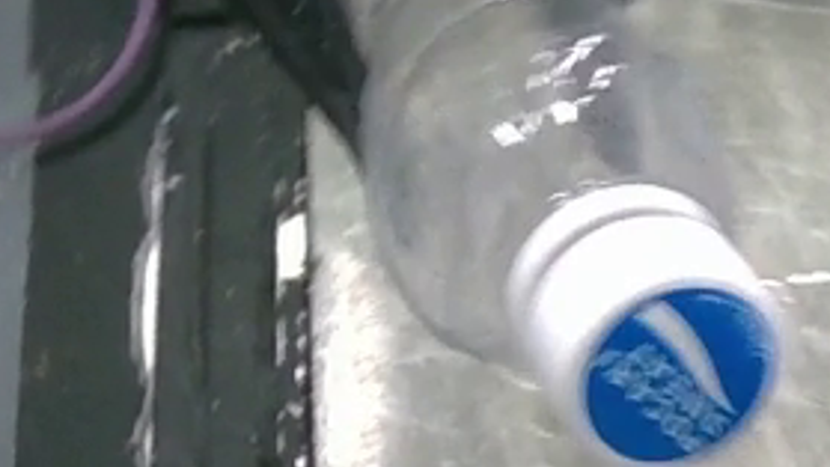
Along the image's vertical axis, the white cap seen at x=644, y=319 is displaced from the bottle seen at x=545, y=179 in this direction: down.
to get centred horizontally in the frame, the white cap seen at x=644, y=319 needs to go left.
